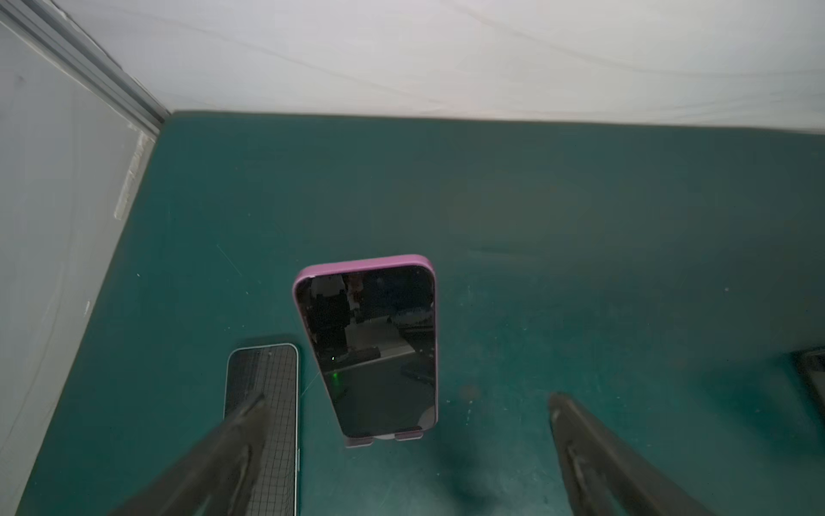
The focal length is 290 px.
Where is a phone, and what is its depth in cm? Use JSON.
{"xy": [365, 303], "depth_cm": 14.9}
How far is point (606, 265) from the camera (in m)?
0.306
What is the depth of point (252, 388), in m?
0.282
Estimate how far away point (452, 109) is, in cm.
37.0
